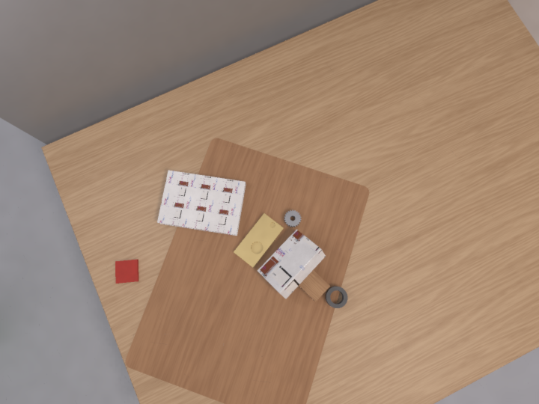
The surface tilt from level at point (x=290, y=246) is 31°.
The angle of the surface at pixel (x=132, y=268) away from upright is 90°.
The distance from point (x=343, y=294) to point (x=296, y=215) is 22 centimetres.
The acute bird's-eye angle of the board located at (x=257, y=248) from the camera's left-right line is 52°.
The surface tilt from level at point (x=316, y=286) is 0°.
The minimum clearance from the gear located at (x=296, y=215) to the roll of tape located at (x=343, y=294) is 17 centimetres.
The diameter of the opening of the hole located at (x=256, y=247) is 3 centimetres.
